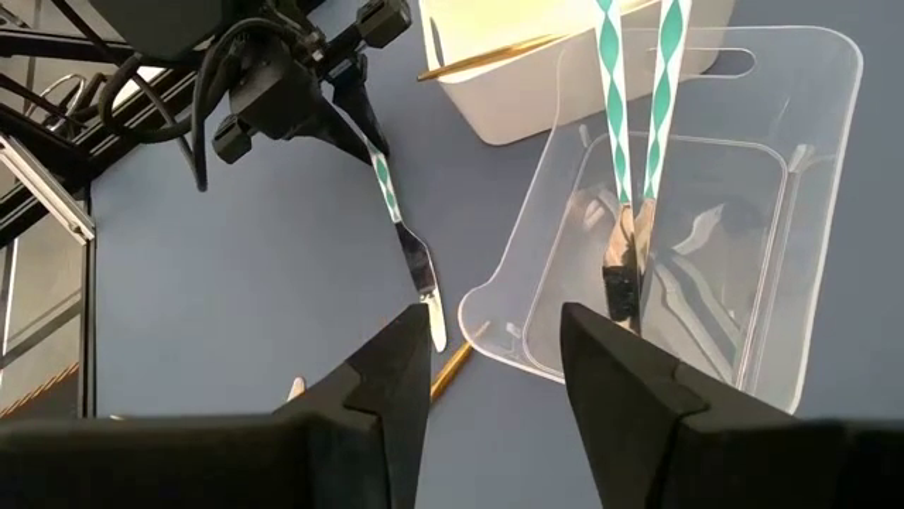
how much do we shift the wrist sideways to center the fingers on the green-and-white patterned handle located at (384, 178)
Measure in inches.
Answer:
Left 2.6 inches
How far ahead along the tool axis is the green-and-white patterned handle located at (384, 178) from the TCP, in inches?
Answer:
11.2 inches
